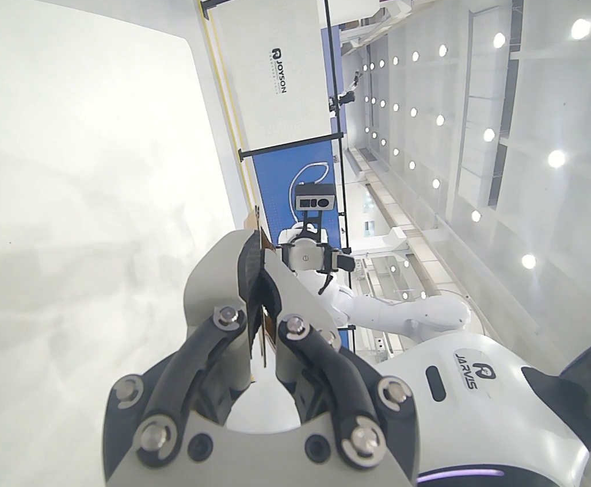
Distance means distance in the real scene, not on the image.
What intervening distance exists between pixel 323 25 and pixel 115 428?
3.602 meters

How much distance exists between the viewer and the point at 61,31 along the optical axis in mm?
273

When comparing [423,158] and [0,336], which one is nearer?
[0,336]

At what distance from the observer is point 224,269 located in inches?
4.08

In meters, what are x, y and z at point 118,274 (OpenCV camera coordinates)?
(-0.232, 0.040, 0.334)

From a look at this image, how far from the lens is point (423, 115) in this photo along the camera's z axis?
21.344ft

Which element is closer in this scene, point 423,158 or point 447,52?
point 447,52

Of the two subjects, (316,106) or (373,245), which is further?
(373,245)

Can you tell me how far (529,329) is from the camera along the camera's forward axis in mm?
4422

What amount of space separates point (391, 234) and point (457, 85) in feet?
10.444

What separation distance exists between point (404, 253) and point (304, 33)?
5250 millimetres

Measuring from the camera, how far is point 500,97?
475.2 cm

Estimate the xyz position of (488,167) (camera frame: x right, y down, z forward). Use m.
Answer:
(3.410, -1.344, 5.198)

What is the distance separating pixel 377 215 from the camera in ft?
23.923

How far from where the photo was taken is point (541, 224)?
14.436 ft

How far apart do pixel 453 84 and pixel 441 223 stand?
2736 millimetres

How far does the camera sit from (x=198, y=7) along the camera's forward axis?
246.2 centimetres

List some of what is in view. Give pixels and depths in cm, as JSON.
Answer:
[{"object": "white background panel", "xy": [266, 54], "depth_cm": 275.0}]
